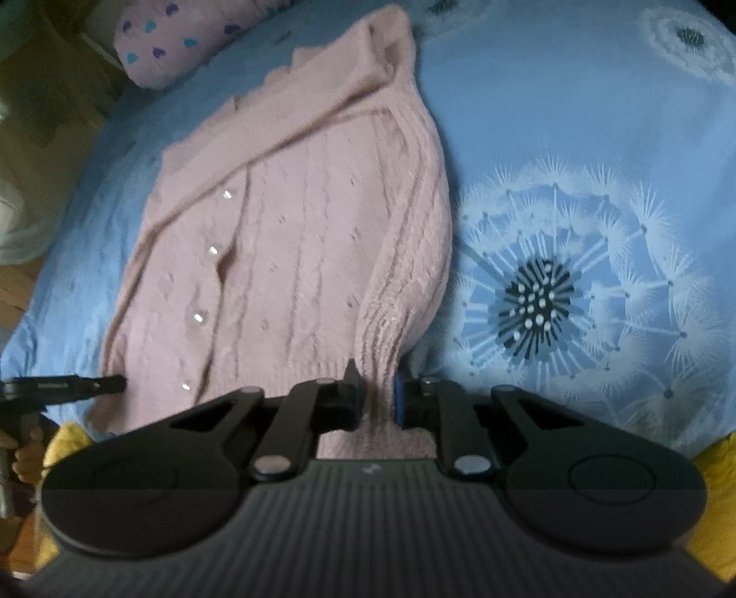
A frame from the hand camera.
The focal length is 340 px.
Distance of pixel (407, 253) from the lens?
About 15.8 centimeters.
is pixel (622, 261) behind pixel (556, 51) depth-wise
No.
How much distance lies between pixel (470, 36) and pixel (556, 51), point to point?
About 9.8 centimeters.
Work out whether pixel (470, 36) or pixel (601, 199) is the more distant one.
Pixel (470, 36).
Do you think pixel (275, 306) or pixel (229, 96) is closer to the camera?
Pixel (275, 306).
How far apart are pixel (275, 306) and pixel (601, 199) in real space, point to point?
About 21.8 centimeters.
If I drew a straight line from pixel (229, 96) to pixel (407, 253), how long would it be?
About 54.4 centimeters.
